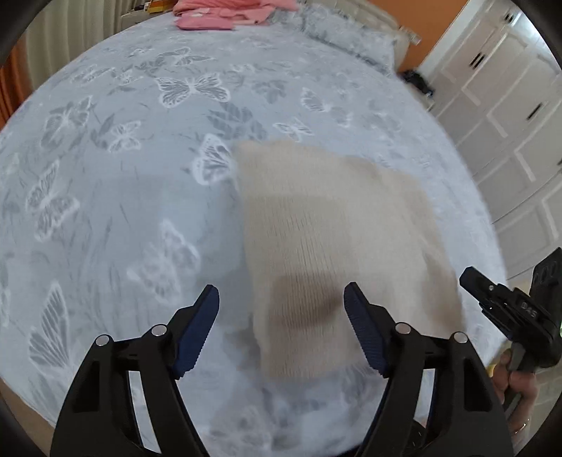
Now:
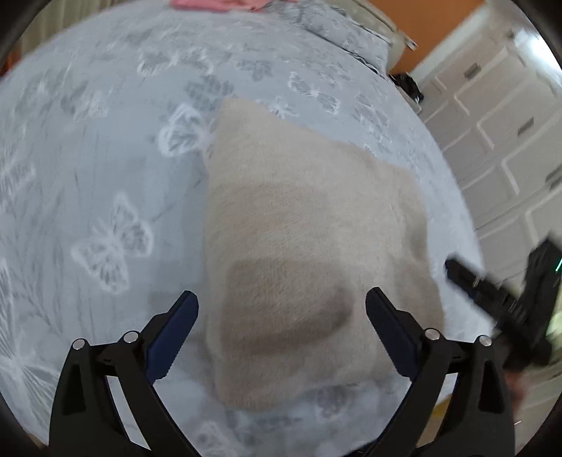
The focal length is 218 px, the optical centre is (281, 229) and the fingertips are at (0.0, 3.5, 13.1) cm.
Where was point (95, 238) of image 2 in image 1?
[148, 260]
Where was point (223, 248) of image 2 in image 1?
[259, 260]
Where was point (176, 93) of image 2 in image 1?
[200, 123]
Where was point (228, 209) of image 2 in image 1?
[259, 230]
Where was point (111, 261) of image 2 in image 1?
[164, 278]
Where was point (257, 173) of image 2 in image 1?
[279, 197]
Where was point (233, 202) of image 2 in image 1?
[262, 223]
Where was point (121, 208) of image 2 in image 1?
[169, 233]
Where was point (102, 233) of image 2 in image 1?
[153, 255]
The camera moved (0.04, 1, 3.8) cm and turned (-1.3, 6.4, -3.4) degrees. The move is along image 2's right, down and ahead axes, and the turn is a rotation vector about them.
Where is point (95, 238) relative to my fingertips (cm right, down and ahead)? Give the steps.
Match in image 1: (148, 260)
Lens distortion: too large to triangulate
Estimated depth ≈ 12.5 cm
Right of the camera ≈ -14.7 cm
Down from the camera ≈ 0.7 cm
Offset = (right, down, depth) - fingertips = (-14.7, 0.7, 12.5) - (0.0, 3.5, 13.1) = (-14.7, -2.8, -0.6) cm
Would the fingertips close on that exact spot? no
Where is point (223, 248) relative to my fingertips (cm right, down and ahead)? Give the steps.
Match in image 1: (259, 260)
Lens distortion: too large to triangulate
Estimated depth ≈ 11.9 cm
Right of the camera = (x - centre x) × depth / focal length = (223 - 281) × 11.9 / 218 = -3.2 cm
Down from the camera = (y - centre y) × depth / focal length = (248 - 229) × 11.9 / 218 = 1.0 cm
Offset = (right, down, depth) - fingertips = (-3.2, 1.0, 11.9) - (0.0, 3.5, 13.1) = (-3.2, -2.5, -1.2) cm
Would the fingertips close on that exact spot? no
